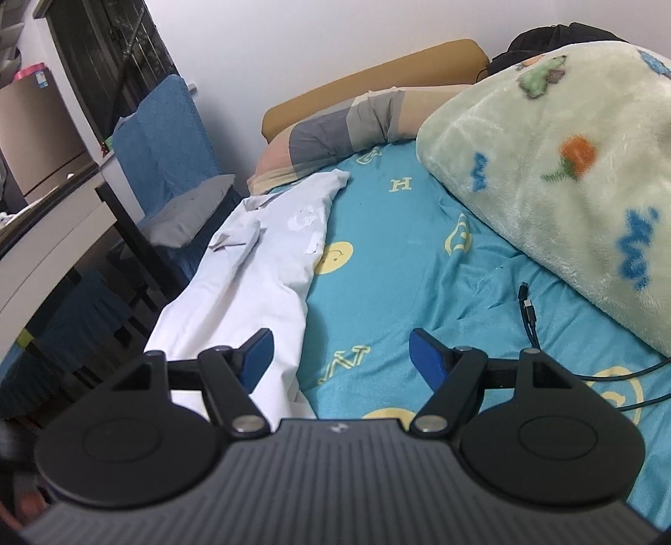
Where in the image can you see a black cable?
[528, 314]

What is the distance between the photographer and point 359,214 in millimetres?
512

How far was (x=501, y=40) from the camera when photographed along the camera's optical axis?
2.604 feet

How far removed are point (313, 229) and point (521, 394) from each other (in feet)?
1.467

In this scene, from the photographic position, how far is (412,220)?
441 millimetres

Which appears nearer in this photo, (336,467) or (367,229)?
(336,467)

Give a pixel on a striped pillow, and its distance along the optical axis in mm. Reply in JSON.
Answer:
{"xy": [335, 134], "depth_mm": 728}

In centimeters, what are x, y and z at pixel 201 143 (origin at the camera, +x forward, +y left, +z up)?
(104.6, 52.7, 44.6)

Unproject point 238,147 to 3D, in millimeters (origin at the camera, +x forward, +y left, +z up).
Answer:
(1272, 451, 501)

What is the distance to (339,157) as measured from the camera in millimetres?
748

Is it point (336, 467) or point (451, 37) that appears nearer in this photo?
point (336, 467)

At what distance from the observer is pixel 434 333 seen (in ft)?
0.897

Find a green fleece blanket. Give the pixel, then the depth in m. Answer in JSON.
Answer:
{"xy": [557, 176], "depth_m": 0.234}

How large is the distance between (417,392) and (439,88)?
748 millimetres

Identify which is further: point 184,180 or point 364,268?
point 184,180

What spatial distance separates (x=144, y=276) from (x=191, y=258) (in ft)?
1.113

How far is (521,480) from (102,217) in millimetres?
976

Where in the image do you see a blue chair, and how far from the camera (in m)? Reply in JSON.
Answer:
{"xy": [163, 143], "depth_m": 1.111}

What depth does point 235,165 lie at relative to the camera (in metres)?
1.332

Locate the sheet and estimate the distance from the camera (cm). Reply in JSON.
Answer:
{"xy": [399, 260], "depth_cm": 38.3}

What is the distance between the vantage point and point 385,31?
0.877 meters

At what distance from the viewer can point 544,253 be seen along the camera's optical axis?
26.7cm
